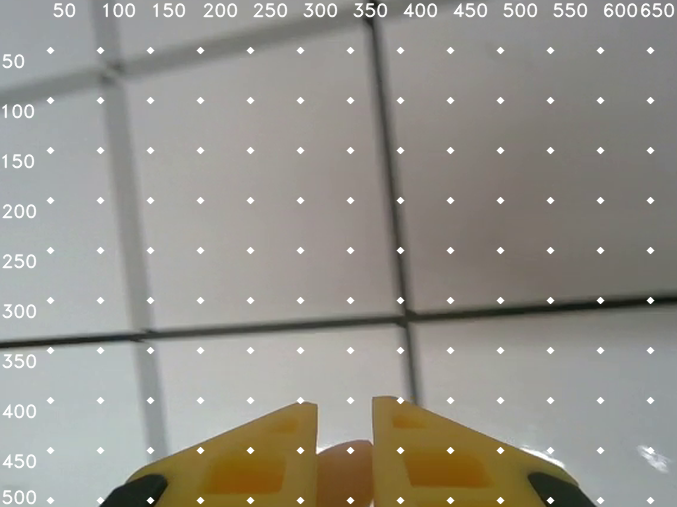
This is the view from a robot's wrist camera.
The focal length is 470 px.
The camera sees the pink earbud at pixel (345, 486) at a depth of 9 centimeters.
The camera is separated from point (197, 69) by 17 centimeters.
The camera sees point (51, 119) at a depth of 18 centimeters.
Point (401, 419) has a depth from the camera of 8 centimeters.
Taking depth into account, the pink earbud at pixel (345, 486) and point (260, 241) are 9 centimeters apart.
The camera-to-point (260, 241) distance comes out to 16 centimeters.
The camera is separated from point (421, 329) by 15 centimeters.
